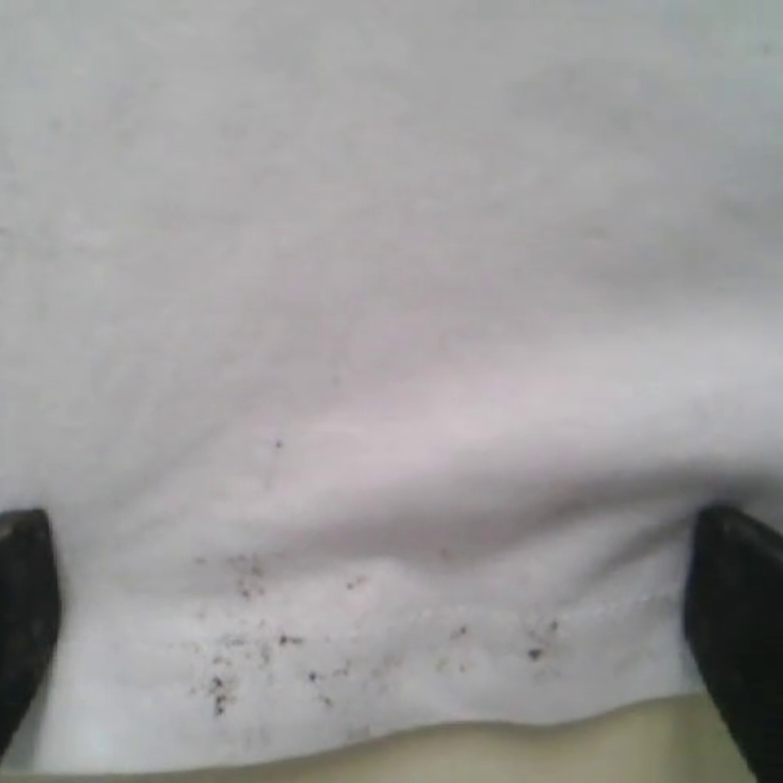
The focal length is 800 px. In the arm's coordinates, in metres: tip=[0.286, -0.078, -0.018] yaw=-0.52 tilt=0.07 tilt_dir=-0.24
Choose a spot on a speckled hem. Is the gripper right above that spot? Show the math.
Speckled hem: pixel (372, 638)
Going straight down, the gripper lands at: (380, 569)
Offset right in the picture ≈ -0.001 m
Offset up in the picture ≈ -0.009 m
Picture right, in the arm's axes = (cos(yaw), sin(yaw)) = (cos(-0.52), sin(-0.52)) = (0.868, -0.497)
Picture up, in the arm's axes = (-sin(yaw), cos(yaw)) = (0.497, 0.868)
Move = offset right * picture right + offset up * picture up = -0.001 * (0.868, -0.497) + (-0.009) * (0.497, 0.868) = (-0.005, -0.007) m
Target = tip + move = (0.286, -0.078) + (-0.005, -0.007) = (0.281, -0.085) m
Distance to move = sqrt((-0.005)^2 + (-0.007)^2) = 0.009 m
Lined up (within 0.02 m)? 0.009 < 0.02, so yes
